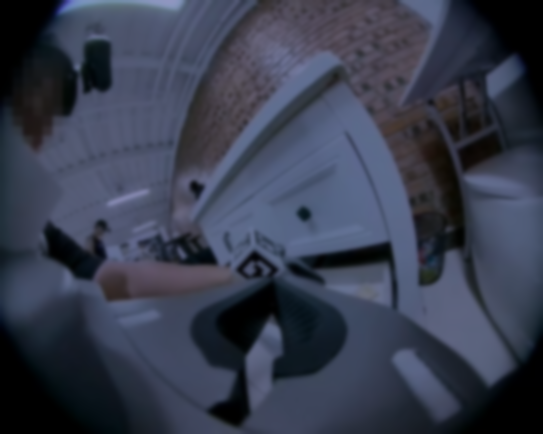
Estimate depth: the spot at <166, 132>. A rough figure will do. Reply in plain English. Roughly 182 centimeters from the viewpoint.
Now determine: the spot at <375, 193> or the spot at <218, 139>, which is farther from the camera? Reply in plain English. The spot at <218, 139>, I'd say.
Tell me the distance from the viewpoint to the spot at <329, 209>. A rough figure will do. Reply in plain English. Approximately 26 centimeters.
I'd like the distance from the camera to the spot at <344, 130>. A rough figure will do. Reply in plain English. Looks like 19 centimeters.
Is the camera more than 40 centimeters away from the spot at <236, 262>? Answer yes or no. no
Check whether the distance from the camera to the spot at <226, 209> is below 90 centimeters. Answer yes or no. yes
